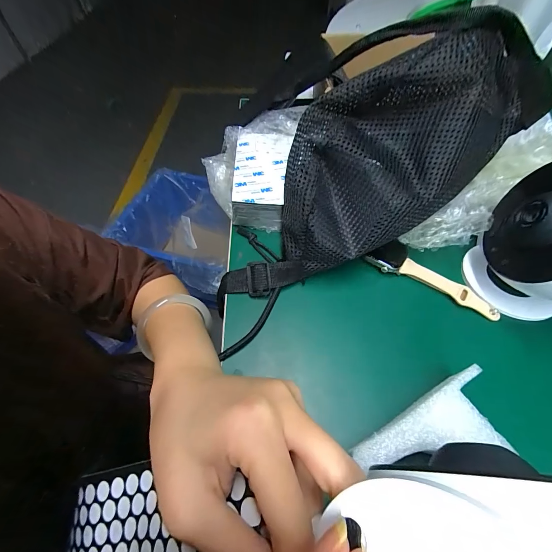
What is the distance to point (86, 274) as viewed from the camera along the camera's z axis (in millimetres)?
225

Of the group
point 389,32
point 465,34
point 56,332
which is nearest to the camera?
point 465,34

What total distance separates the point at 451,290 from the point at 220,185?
263 millimetres

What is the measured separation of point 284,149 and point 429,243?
19.3 cm

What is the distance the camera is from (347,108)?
0.227 metres

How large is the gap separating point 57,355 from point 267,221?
0.913 feet

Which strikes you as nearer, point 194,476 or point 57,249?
point 194,476

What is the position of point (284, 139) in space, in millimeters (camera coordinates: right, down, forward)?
(10, -164, 334)

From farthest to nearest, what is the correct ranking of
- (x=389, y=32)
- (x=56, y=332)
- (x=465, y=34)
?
(x=56, y=332) → (x=389, y=32) → (x=465, y=34)

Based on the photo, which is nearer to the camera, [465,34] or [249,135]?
[465,34]

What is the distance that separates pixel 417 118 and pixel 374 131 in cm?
3.3

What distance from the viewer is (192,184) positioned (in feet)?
3.661

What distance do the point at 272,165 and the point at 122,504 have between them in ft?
1.007

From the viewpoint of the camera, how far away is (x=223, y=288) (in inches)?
10.33

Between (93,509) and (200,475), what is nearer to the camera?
(200,475)

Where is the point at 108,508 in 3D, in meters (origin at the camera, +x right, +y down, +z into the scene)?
(-0.094, 0.131, 0.156)

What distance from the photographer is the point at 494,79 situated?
8.77 inches

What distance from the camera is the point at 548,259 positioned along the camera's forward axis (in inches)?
7.78

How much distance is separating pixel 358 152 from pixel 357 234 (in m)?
0.065

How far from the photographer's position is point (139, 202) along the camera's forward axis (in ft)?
3.396

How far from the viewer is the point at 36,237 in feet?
0.668

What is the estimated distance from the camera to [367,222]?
0.230 metres

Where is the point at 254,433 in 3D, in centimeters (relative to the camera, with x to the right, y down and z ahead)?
(-0.8, 5.8, 10.1)
